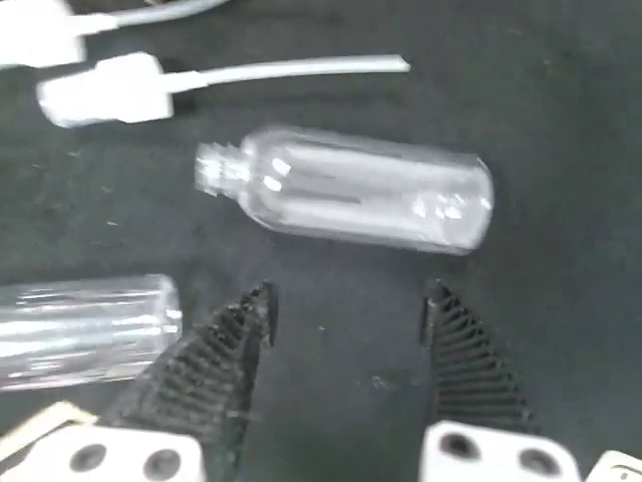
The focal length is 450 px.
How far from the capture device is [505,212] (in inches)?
8.69

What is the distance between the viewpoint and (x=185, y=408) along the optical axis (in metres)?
0.09

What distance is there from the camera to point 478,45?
20.1cm

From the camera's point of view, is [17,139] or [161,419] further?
[17,139]

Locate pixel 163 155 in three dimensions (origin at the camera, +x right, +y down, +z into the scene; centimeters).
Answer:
(-6.3, -3.4, 19.2)

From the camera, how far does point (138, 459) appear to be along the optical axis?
73 mm

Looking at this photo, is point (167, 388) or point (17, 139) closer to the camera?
point (167, 388)

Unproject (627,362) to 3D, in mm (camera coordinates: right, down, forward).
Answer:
(173, 69, 251)

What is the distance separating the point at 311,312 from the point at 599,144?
0.526ft

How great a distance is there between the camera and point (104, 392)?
20.8cm

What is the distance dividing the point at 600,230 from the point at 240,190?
0.18m

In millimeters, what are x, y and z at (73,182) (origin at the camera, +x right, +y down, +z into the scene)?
(-99, -22, 189)

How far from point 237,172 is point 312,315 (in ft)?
0.25

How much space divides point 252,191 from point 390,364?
0.11 metres

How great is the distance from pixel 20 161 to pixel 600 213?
10.47 inches

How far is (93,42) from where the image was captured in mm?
179

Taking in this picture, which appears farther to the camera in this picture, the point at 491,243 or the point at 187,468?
the point at 491,243

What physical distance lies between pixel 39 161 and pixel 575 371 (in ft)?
0.92

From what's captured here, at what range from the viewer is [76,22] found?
6.86 inches

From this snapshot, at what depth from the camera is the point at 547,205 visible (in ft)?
0.73

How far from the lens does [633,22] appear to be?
210mm
